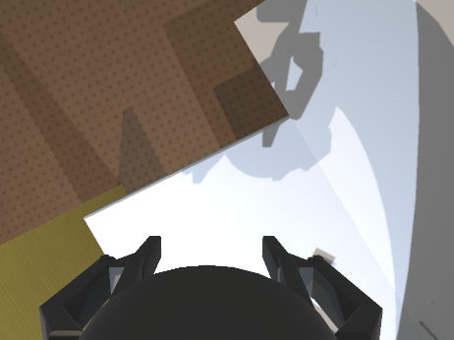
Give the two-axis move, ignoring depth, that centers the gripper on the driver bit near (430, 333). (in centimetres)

23.4 to the right; 14.0 down

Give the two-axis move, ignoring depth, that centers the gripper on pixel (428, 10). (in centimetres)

19.7 to the right; 18.2 up

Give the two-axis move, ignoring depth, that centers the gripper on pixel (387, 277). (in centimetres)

18.2 to the right; 7.7 down

